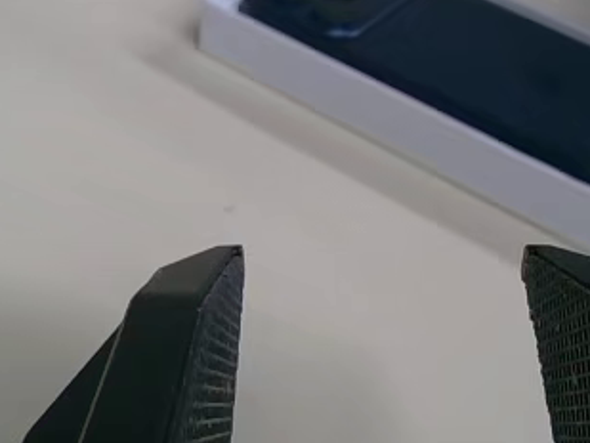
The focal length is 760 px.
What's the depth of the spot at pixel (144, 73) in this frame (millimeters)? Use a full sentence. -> From where the picture was taken, the spot at pixel (144, 73) is about 254 mm away.
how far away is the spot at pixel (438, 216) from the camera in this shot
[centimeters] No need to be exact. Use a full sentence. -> Along the camera's viewing axis, the spot at pixel (438, 216) is 22 cm out.
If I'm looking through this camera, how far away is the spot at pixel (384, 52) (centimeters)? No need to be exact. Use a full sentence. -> Seen from the camera, the spot at pixel (384, 52) lies at a depth of 24 cm.
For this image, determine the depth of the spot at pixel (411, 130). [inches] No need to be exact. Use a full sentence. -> The spot at pixel (411, 130) has a depth from the camera of 9 in.
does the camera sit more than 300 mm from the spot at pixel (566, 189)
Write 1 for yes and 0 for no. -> 0
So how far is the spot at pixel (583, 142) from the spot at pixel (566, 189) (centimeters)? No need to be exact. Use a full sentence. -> Going straight from the spot at pixel (583, 142) to the spot at pixel (566, 189) covers 2 cm.
